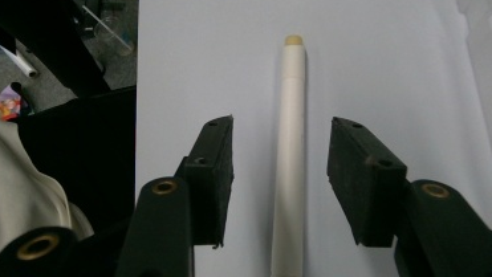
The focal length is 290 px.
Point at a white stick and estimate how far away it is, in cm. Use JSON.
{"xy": [287, 263], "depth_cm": 11.8}
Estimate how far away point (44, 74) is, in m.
1.125
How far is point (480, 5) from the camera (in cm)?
14.5
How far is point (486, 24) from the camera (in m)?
0.140
